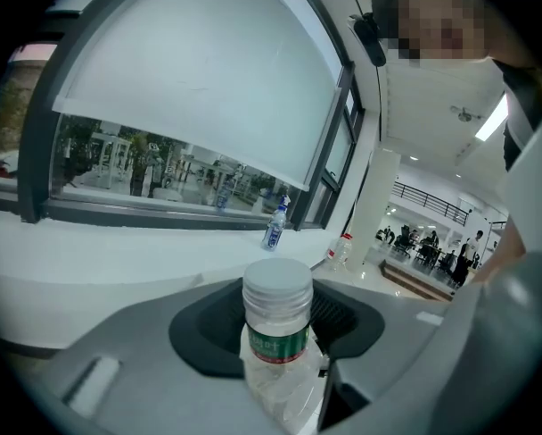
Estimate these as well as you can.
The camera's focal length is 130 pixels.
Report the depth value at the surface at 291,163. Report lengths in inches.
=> 39.7 in
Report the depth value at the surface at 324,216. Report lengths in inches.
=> 78.3 in
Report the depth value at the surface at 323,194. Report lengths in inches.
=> 71.1 in
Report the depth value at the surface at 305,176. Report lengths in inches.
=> 48.1 in
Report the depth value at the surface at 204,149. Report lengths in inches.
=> 23.4 in
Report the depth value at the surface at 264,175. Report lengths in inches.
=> 37.9 in
